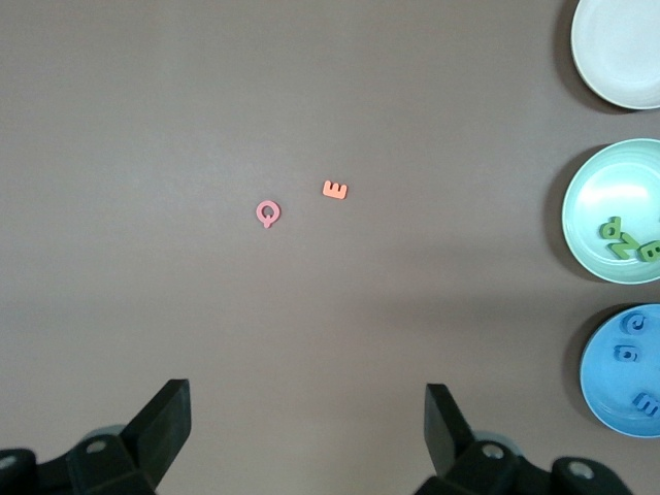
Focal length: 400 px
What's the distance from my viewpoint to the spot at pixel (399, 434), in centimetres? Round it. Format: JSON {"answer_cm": 61}
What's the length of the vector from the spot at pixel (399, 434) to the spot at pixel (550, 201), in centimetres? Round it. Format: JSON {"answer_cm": 41}
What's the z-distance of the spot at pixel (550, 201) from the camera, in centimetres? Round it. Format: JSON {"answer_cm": 57}
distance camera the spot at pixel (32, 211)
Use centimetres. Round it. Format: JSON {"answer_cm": 59}
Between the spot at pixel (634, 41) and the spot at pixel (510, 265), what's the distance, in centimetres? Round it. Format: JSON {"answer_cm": 34}
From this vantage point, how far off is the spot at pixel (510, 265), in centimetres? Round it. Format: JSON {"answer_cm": 58}
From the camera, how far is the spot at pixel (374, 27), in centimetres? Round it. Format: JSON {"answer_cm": 55}
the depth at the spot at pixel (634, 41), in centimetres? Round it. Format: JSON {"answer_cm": 54}
